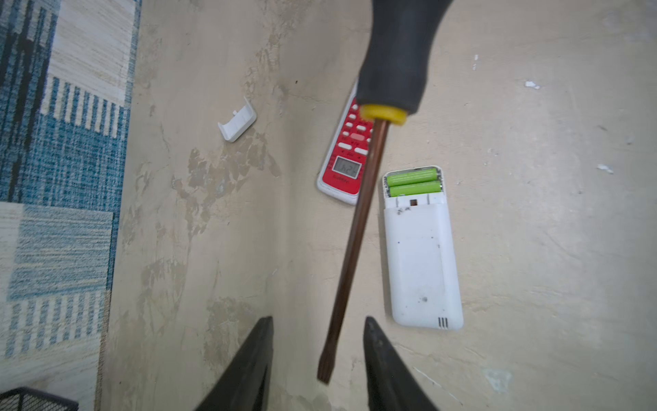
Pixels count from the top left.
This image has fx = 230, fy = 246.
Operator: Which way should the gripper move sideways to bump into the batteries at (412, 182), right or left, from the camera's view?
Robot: Right
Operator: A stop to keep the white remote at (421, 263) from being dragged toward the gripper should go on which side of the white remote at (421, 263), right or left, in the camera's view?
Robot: Left
